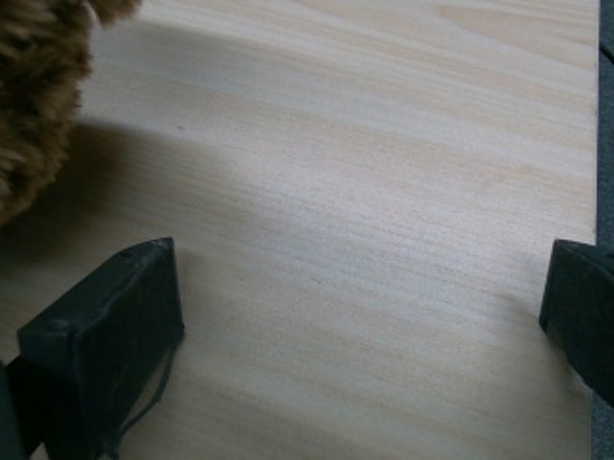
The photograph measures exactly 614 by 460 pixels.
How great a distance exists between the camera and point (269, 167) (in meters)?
0.122

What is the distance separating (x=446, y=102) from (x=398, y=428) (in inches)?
3.83

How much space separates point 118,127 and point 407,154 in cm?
9.0

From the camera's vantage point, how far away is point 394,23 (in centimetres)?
15.1

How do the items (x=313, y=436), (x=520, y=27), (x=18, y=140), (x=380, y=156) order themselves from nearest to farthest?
(x=18, y=140) < (x=313, y=436) < (x=380, y=156) < (x=520, y=27)

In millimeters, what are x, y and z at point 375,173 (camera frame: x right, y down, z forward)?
(20, -16, 120)

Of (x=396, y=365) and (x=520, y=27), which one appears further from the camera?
(x=520, y=27)

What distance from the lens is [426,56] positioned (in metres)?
0.142

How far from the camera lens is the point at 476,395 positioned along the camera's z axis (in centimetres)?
9.1

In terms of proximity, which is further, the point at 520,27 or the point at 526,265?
the point at 520,27

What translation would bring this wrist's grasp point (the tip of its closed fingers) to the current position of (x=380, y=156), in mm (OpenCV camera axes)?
(9, -28, 11)

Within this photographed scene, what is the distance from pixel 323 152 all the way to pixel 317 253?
0.033 metres

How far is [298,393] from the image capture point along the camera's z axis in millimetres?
93

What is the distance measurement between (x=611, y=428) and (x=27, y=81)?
2.870 feet

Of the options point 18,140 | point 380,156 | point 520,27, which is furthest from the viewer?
point 520,27

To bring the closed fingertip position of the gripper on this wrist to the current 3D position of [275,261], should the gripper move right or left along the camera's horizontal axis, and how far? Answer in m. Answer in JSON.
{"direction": "left", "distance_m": 0.021}

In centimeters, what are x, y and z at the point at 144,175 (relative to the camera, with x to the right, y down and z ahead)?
(-4.7, -1.6, 12.3)

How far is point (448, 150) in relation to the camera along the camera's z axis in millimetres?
123

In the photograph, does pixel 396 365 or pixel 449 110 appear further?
pixel 449 110

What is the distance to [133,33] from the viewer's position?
154 millimetres

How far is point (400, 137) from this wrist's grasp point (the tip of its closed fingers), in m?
0.040

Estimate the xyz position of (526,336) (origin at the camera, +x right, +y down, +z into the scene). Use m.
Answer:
(0.052, 0.025, 0.096)

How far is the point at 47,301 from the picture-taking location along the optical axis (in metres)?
0.104

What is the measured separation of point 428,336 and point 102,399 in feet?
0.225

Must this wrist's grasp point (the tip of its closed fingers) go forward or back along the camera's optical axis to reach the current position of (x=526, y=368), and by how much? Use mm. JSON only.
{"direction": "back", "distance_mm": 19}

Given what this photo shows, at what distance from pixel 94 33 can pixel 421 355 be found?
15.7 cm

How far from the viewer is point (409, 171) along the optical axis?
4.70 inches
